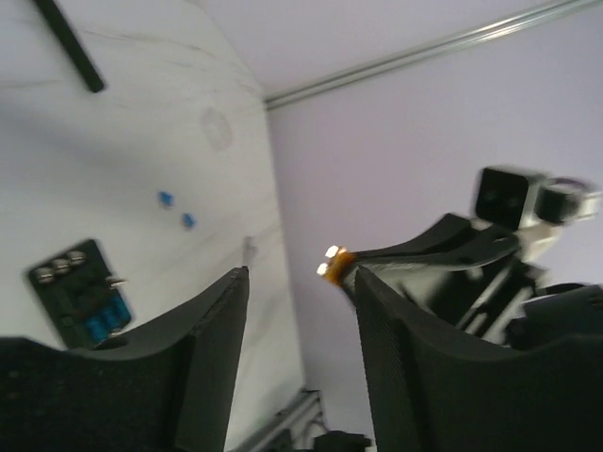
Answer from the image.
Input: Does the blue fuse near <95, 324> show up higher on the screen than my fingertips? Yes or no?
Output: no
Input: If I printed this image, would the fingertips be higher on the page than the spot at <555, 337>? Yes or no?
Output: yes
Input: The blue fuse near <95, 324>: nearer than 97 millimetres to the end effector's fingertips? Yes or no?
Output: no
